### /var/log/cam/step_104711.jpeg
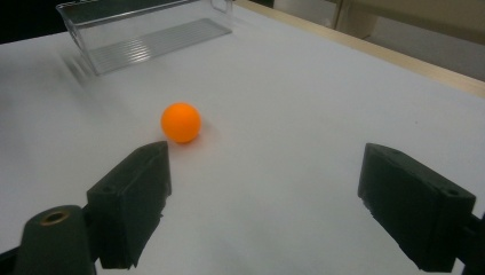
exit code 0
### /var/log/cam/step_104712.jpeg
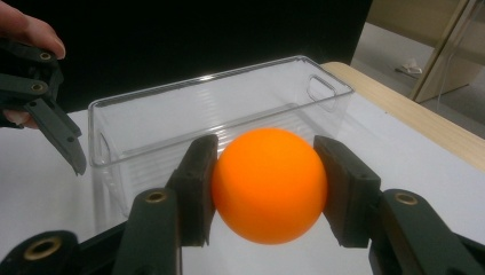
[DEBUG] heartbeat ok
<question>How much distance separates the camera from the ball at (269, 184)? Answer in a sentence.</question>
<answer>The image puts the ball at (269, 184) at a depth of 7.0 cm.</answer>
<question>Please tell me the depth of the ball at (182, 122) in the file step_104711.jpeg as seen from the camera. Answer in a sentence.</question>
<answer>Measured from the camera, the ball at (182, 122) in the file step_104711.jpeg is 24.0 cm away.</answer>
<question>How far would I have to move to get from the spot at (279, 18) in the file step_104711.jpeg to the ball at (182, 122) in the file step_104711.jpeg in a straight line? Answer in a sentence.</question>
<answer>The ball at (182, 122) in the file step_104711.jpeg lies at a distance from the spot at (279, 18) in the file step_104711.jpeg of about 45.0 cm.</answer>
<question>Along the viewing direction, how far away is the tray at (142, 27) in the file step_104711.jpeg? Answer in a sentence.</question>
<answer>The camera is separated from the tray at (142, 27) in the file step_104711.jpeg by 36.3 cm.</answer>
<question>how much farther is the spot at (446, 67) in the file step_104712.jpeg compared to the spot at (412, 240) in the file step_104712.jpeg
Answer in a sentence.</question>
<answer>From the camera, the spot at (446, 67) in the file step_104712.jpeg is more distant than the spot at (412, 240) in the file step_104712.jpeg by 138.6 cm.</answer>
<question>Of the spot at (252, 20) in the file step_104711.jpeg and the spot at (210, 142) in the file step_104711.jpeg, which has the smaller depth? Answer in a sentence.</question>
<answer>From the camera's viewpoint, the closer of the spot at (252, 20) in the file step_104711.jpeg and the spot at (210, 142) in the file step_104711.jpeg is the spot at (210, 142) in the file step_104711.jpeg.</answer>
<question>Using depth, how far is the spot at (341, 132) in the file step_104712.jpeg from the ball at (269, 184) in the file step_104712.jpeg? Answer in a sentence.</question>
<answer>As the crow flies, the spot at (341, 132) in the file step_104712.jpeg to the ball at (269, 184) in the file step_104712.jpeg is 28.0 cm.</answer>
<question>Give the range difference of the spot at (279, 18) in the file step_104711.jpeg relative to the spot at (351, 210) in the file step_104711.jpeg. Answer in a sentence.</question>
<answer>The range offset of the spot at (279, 18) in the file step_104711.jpeg beyond the spot at (351, 210) in the file step_104711.jpeg is 36.6 cm.</answer>
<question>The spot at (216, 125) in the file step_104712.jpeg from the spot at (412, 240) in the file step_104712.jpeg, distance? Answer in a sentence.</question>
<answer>Going straight from the spot at (216, 125) in the file step_104712.jpeg to the spot at (412, 240) in the file step_104712.jpeg covers 29.2 cm.</answer>
